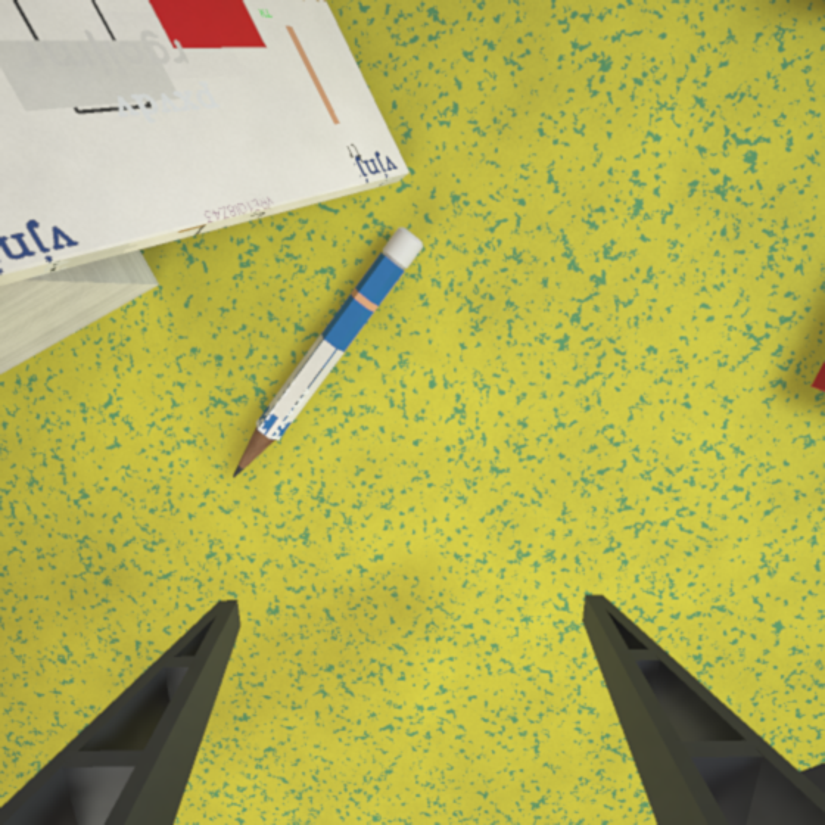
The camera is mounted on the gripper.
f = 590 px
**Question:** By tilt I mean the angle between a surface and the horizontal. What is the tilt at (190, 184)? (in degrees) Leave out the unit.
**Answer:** 51

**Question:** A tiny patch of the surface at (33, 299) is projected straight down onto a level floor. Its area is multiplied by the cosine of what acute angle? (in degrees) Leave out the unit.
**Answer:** 90

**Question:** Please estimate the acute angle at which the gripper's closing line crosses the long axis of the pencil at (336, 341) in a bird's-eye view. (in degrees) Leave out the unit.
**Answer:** 52

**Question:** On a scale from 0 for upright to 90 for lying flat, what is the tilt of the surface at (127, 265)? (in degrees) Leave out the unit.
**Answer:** 0

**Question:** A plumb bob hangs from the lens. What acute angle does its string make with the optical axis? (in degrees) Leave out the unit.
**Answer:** 12

